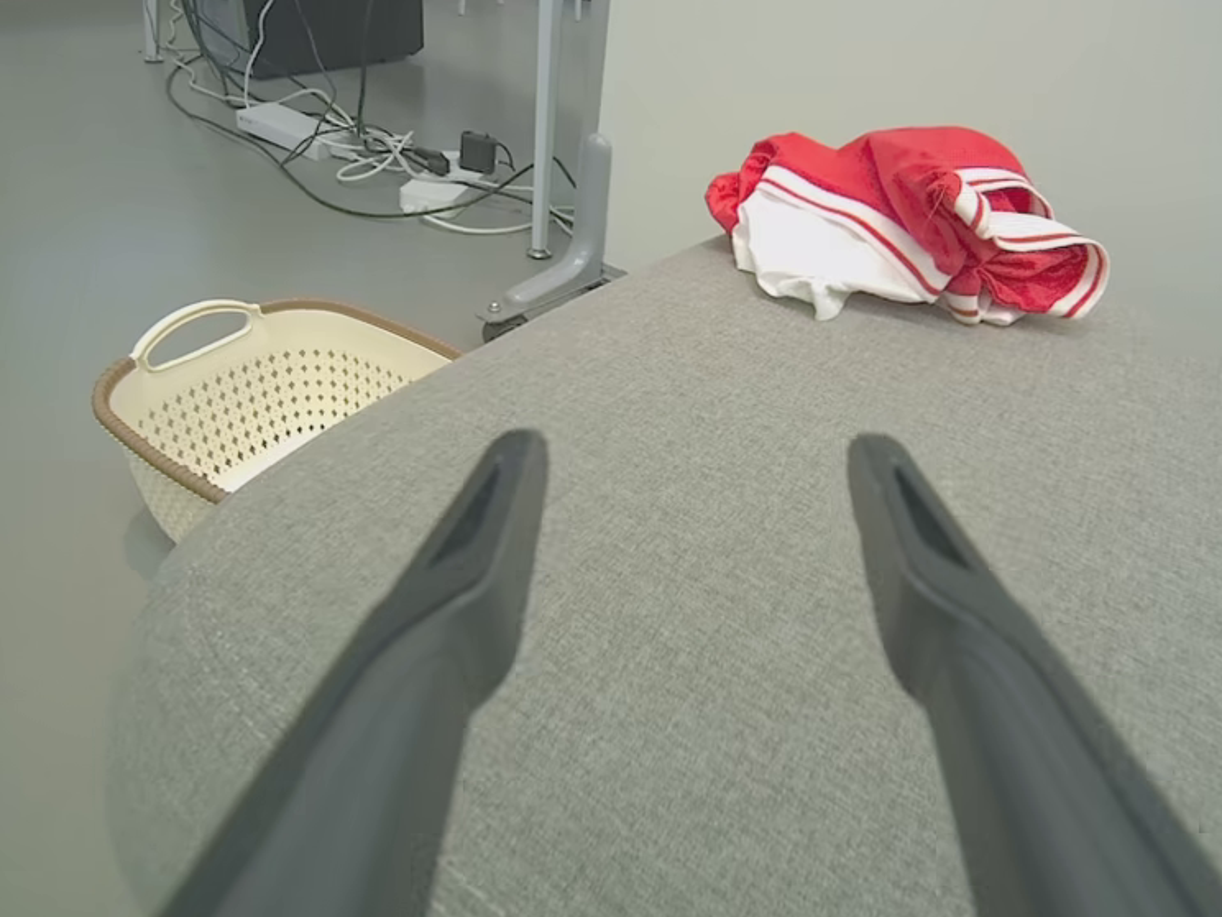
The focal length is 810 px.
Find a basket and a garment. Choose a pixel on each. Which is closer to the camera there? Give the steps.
Basket: pixel (211, 414), depth ≈ 72.1 cm
Garment: pixel (904, 217), depth ≈ 41.1 cm
Compare the depths: 41.1 < 72.1
Answer: garment
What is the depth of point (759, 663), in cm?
23.2
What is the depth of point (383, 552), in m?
0.254
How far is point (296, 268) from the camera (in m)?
1.251
